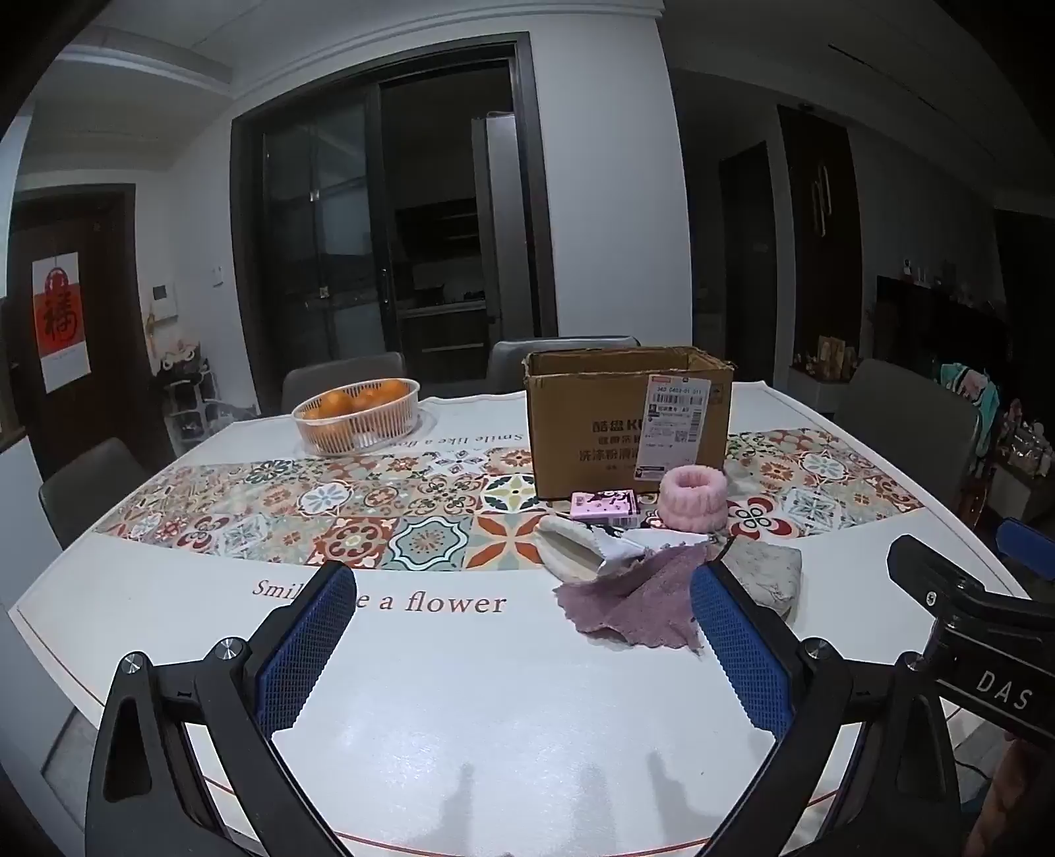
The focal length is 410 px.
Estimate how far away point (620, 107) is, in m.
1.213
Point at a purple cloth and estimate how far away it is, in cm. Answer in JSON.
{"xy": [643, 605], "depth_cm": 29.4}
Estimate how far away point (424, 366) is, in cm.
361.0
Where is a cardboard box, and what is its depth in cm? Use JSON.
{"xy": [584, 397], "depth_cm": 42.3}
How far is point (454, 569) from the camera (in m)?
0.379
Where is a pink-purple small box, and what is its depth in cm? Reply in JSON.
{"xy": [591, 507], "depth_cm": 41.1}
